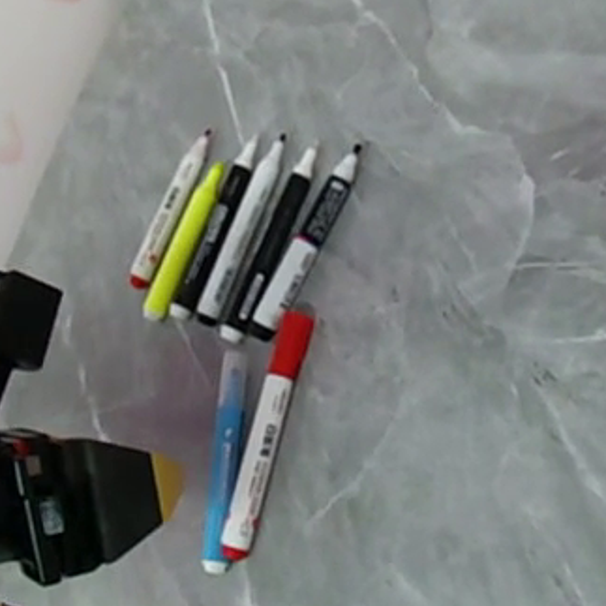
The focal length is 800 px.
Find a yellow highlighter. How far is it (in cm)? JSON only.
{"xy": [158, 299], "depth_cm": 54.0}
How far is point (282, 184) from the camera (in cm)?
52.8
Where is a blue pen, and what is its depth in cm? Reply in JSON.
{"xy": [231, 379], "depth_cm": 47.2}
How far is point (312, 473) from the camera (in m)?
0.421
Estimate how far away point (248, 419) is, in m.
0.463
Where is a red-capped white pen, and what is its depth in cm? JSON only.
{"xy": [293, 334], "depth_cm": 45.1}
